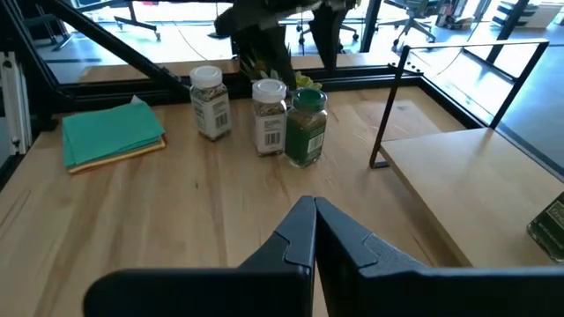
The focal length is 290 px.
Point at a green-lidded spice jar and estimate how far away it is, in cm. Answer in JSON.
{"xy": [306, 122], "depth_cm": 37.0}
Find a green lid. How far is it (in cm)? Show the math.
Pixel: (310, 98)
Endpoints: (293, 99), (326, 99)
Apparent span = 326 − 293 = 33 px
Physical span ≈ 4.3 cm
Depth = focal length × physical span / apparent span = 290 × 4.3 / 33 = 37.8 cm
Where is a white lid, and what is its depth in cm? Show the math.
Pixel: (269, 88)
Endpoints: (253, 91), (285, 91)
Apparent span = 285 − 253 = 32 px
Physical span ≈ 4.3 cm
Depth = focal length × physical span / apparent span = 290 × 4.3 / 32 = 39.0 cm
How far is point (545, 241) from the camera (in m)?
0.280
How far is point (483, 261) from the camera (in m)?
0.272
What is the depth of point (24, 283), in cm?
27.8
